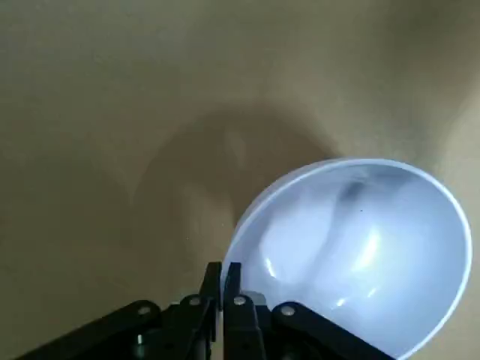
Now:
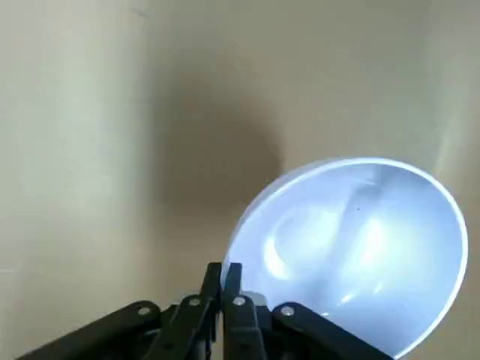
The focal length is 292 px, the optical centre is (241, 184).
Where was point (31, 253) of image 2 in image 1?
out of view
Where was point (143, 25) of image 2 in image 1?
out of view
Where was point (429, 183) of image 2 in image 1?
moved
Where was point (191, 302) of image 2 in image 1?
on the gripper
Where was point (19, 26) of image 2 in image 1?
out of view
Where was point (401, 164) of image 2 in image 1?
moved
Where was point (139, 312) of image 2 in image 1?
on the gripper
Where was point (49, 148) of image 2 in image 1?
out of view
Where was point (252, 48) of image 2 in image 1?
out of view
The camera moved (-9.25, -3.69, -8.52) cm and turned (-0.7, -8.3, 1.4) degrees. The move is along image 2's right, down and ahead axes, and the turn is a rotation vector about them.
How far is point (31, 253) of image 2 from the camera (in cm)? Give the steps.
Same point in image 1: out of view, so can't triangulate
Depth ≈ 26.0 cm
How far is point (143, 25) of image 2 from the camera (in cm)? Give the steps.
Same point in image 1: out of view, so can't triangulate
Depth ≈ 20.5 cm
